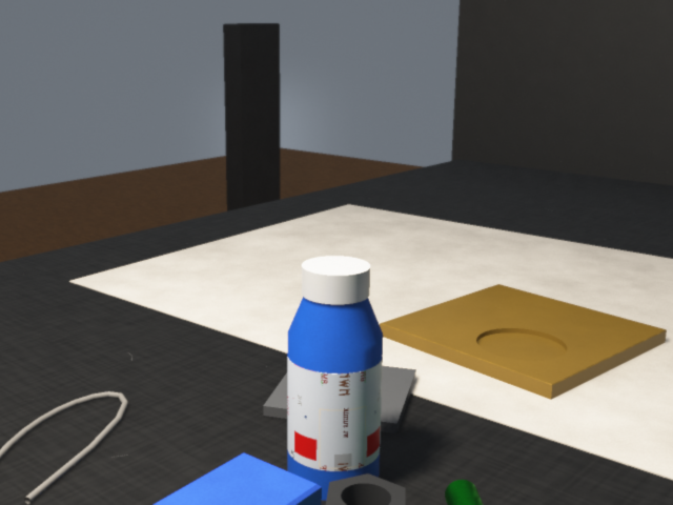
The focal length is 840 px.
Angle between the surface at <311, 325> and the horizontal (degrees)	68
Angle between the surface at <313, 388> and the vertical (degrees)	0
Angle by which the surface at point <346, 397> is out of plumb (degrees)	0
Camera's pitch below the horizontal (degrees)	15
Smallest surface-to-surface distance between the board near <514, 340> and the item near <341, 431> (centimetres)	12.8
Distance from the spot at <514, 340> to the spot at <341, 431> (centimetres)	21.9
